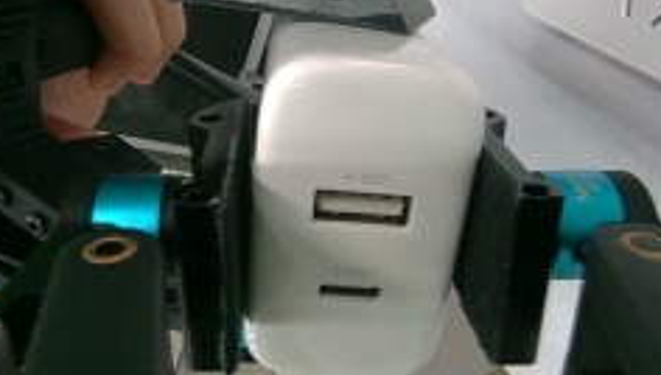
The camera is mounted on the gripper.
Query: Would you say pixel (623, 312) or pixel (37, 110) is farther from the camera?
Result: pixel (37, 110)
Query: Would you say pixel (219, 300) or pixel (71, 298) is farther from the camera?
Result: pixel (219, 300)
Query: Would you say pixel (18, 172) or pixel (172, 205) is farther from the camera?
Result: pixel (18, 172)
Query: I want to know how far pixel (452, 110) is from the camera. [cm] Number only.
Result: 8.7
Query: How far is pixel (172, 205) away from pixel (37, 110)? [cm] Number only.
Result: 8.1
